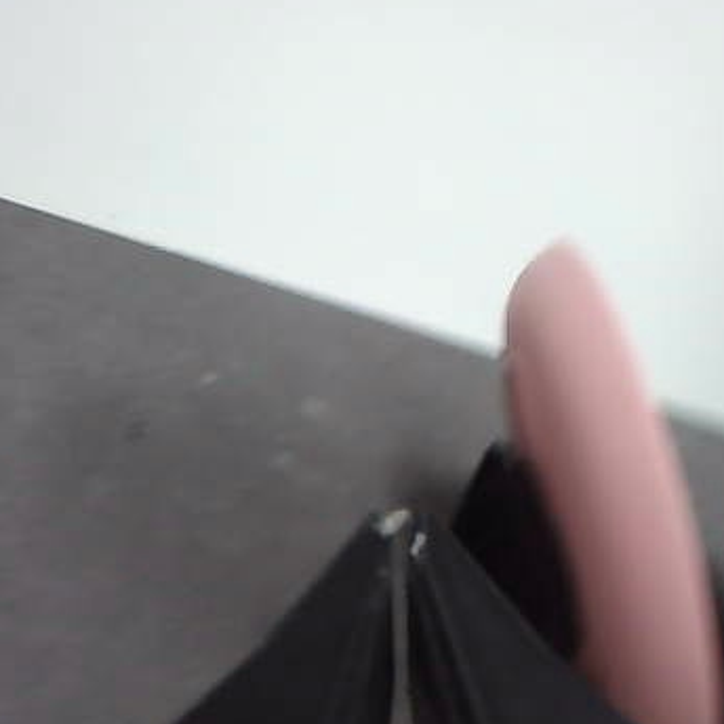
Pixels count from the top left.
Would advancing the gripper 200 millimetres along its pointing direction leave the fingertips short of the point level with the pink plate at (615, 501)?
No

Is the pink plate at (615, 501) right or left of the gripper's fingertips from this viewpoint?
right

